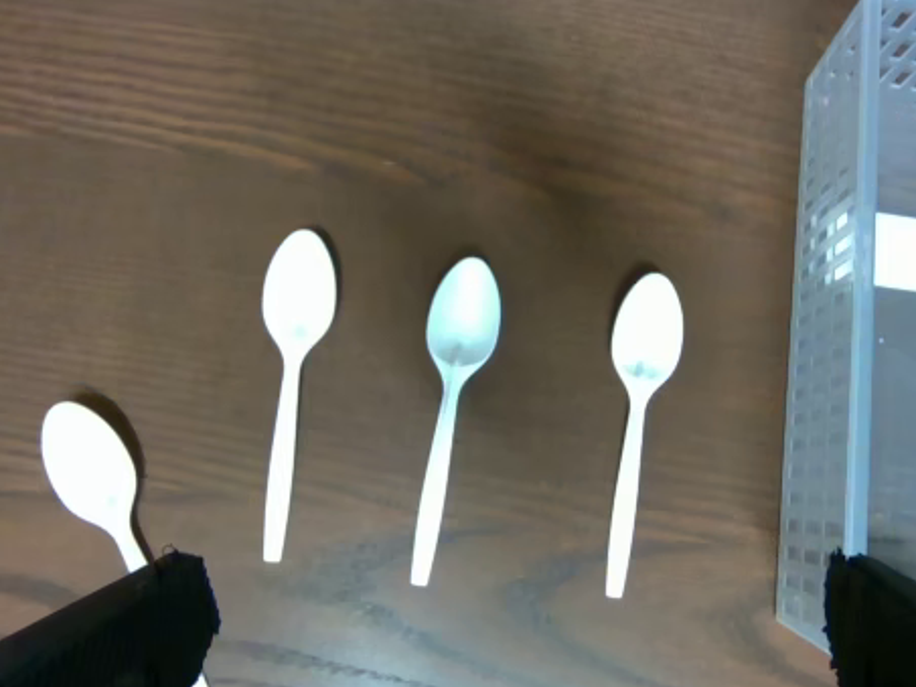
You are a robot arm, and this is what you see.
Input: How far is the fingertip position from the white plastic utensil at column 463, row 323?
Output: about 253 millimeters
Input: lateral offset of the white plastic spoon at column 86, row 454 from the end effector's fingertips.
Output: 208 millimeters to the left
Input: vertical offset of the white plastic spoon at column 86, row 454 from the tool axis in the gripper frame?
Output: 111 millimeters down
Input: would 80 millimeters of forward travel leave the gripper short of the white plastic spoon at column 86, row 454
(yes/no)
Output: yes
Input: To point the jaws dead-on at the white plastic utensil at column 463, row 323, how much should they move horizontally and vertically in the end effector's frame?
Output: 25 millimeters to the left, 62 millimeters down
